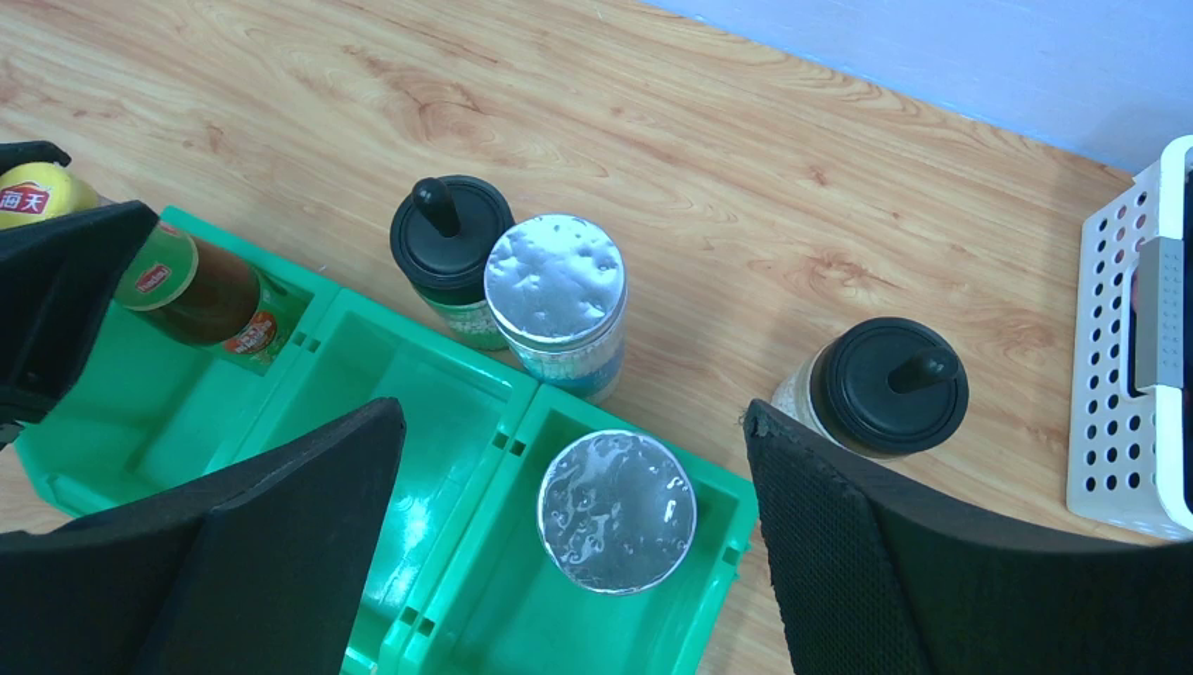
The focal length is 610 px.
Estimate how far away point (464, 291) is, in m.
0.30
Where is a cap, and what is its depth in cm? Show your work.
Position in the image: (615, 492)
Edge pixels: (616, 431), (616, 594)
Span in the image = 594 − 431 = 163 px
True span ≈ 5.6 cm
Depth = focal length × true span ÷ span in the image = 610 × 5.6 ÷ 163 = 21.0 cm
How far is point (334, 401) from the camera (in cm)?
34.6
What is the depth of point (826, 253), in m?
0.40
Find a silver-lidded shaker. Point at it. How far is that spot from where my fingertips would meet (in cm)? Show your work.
Where the fingertips would meet: at (566, 413), depth ≈ 14.9 cm
Silver-lidded shaker: at (557, 288), depth ≈ 24.1 cm
Forward = object depth − fingertip depth = 24.1 − 14.9 = 9.2 cm
Right of the fingertips ≈ -0.7 cm
Down from the fingertips ≈ -3.7 cm
Total distance = √(forward² + right² + down²) = √(9.2² + (-0.7)² + (-3.7)²) = 9.9 cm
